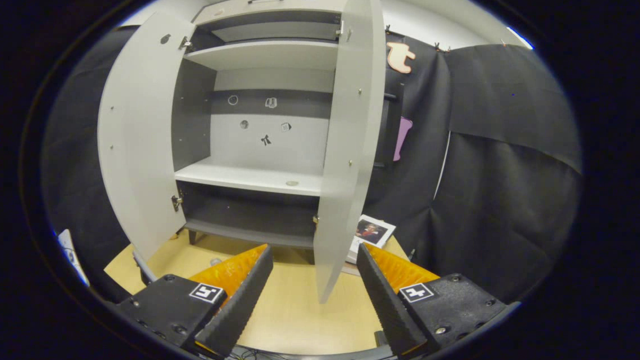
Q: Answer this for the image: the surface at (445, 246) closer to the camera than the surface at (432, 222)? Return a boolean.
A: true
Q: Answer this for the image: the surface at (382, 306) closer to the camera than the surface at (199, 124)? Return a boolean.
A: true
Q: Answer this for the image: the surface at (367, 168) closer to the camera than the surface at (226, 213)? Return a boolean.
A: true
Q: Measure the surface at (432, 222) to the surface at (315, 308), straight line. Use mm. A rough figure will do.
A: 1000
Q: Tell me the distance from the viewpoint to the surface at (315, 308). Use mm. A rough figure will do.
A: 392
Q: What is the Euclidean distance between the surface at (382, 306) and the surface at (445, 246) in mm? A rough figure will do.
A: 1193
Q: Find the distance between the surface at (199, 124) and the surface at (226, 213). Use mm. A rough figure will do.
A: 383
